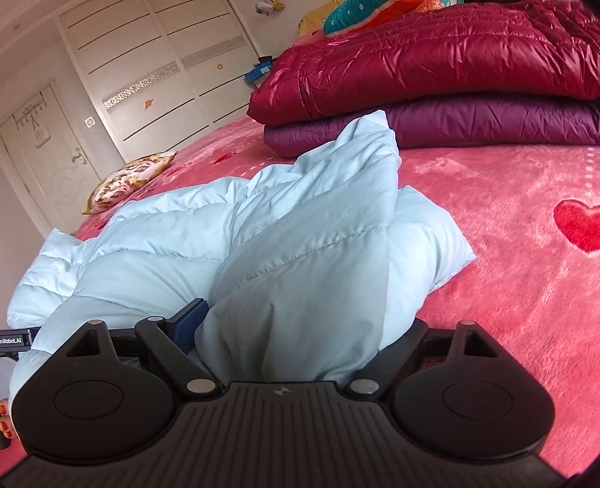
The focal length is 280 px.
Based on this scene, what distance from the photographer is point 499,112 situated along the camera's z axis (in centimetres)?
17.2

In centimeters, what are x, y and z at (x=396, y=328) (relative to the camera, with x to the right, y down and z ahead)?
(3.3, 2.7, 7.6)

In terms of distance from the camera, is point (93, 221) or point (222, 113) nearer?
point (93, 221)

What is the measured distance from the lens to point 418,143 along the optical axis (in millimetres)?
251

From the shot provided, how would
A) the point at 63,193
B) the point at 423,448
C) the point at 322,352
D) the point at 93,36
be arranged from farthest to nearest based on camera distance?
the point at 63,193
the point at 93,36
the point at 322,352
the point at 423,448

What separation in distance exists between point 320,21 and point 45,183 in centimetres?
289.8

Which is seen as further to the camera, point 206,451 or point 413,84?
point 413,84

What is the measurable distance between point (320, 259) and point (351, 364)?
0.03m

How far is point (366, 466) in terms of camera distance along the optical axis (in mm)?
34

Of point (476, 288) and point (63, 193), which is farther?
point (63, 193)

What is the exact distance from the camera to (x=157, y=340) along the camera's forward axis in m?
0.08

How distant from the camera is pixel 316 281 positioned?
0.279ft

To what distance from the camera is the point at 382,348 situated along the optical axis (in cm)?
7.3

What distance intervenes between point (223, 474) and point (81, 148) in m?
3.08

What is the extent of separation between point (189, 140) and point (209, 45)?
95.9 centimetres

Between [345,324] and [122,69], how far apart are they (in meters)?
2.67

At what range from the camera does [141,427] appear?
39 millimetres

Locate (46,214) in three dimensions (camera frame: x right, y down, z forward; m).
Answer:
(-2.471, -0.242, 2.138)

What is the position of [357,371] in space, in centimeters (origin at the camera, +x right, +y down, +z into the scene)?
(1.9, 3.4, 6.5)

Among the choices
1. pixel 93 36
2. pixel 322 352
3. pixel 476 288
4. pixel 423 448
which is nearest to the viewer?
pixel 423 448

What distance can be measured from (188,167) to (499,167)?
2.600 feet

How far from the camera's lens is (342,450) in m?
0.04

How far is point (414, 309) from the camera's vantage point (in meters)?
0.08
